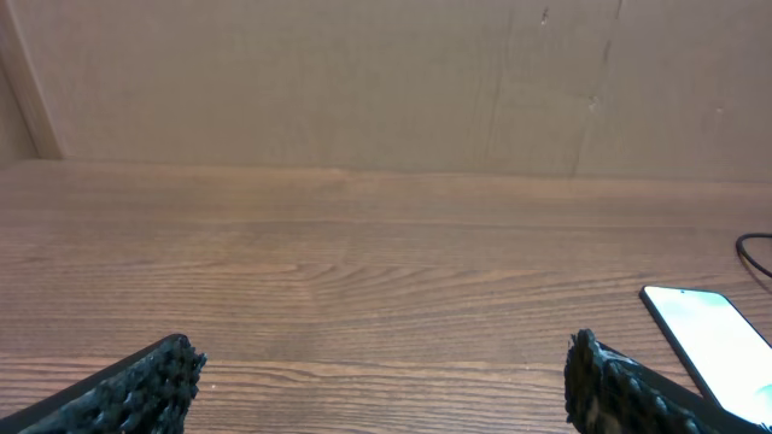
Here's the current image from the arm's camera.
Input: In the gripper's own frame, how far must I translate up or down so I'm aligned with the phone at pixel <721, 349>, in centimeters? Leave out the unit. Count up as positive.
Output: -16.2
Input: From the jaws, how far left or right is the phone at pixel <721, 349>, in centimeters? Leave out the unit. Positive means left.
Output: -27.2
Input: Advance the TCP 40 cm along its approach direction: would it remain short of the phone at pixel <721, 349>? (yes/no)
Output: no
